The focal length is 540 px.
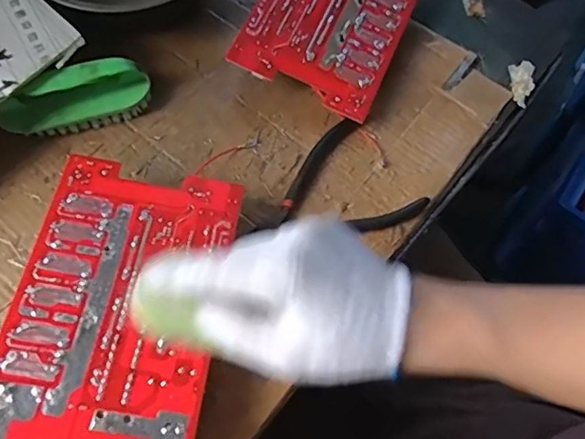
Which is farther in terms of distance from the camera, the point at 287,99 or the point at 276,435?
the point at 276,435

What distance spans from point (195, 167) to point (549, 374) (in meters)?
0.29

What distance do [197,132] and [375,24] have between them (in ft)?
0.61

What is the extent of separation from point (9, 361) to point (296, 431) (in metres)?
0.30

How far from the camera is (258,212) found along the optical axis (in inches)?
17.05

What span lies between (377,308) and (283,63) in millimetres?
246

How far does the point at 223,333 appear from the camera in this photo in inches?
11.67

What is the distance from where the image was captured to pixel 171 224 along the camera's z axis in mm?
381

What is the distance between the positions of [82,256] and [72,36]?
0.19 m

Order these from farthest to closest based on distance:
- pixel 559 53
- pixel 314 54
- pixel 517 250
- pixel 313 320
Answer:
pixel 517 250, pixel 559 53, pixel 314 54, pixel 313 320

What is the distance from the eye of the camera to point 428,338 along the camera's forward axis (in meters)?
0.31

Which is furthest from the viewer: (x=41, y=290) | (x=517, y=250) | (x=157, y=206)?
(x=517, y=250)

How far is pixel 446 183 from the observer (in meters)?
0.45

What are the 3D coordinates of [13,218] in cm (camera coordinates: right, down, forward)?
(-21.6, -0.1, 42.2)

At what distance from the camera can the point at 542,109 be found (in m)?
1.21

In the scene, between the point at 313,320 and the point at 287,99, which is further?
the point at 287,99

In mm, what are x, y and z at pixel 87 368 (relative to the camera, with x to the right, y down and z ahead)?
(-124, 89, 337)

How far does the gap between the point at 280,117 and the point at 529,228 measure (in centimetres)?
51.0

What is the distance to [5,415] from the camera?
319 mm

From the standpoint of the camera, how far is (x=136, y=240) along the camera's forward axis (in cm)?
37.4

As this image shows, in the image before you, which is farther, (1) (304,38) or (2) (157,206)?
(1) (304,38)

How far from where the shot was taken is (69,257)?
361mm

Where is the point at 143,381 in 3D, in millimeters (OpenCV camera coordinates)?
(-91, 98, 338)
